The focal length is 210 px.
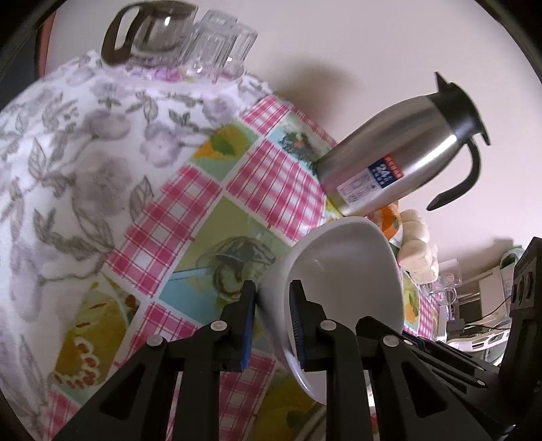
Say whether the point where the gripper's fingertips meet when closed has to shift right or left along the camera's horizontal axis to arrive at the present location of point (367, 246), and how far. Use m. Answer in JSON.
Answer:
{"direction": "right", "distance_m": 0.073}

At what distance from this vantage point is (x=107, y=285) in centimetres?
11.8

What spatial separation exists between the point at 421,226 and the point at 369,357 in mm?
421

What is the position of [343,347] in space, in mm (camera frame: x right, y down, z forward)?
(26, 41, 63)

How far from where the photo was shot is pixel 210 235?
182 millimetres

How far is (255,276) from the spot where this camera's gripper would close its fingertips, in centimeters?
6.3

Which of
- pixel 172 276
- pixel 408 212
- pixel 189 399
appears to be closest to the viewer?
pixel 189 399

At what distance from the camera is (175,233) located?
0.16 m

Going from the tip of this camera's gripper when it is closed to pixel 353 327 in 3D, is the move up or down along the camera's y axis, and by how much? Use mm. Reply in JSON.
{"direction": "down", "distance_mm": 47}

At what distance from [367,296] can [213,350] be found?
0.14 metres

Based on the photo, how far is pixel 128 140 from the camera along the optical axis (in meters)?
0.16

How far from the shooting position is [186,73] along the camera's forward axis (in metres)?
0.22

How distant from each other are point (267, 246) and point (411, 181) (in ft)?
0.70

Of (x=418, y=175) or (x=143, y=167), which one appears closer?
(x=143, y=167)

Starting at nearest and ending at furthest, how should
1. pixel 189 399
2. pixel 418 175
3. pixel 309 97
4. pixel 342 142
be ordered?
pixel 189 399, pixel 418 175, pixel 342 142, pixel 309 97

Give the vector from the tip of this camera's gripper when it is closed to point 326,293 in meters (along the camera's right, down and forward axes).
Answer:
(0.048, 0.016, 0.036)

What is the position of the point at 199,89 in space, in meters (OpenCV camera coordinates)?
(-0.103, -0.209, 0.238)

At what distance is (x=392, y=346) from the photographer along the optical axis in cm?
6.0

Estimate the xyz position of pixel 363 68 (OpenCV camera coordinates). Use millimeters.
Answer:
(183, -321, 280)

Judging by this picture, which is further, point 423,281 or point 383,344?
point 423,281

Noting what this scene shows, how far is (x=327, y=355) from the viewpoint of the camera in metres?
0.07

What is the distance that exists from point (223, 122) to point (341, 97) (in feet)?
0.89

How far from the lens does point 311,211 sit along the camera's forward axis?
266 mm

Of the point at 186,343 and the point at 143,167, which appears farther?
the point at 143,167

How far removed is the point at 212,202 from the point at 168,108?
143mm

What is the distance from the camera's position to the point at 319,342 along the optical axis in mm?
71

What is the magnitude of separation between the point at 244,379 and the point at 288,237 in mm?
154
